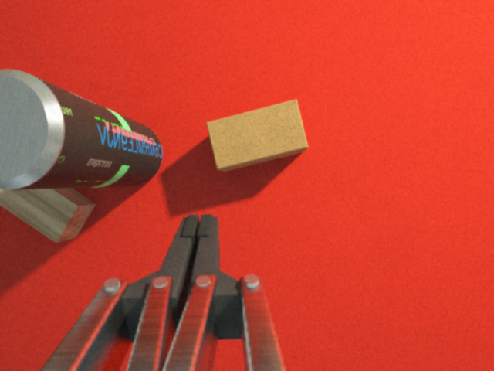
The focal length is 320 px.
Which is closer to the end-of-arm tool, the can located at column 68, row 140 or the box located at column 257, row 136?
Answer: can
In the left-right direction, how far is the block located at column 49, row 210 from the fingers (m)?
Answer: left 0.13
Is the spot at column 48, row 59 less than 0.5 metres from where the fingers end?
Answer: yes
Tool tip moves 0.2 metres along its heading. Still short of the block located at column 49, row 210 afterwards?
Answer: no
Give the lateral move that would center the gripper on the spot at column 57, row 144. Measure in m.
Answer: left 0.06
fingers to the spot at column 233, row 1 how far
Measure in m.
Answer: 0.21
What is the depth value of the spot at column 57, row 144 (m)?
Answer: 0.14
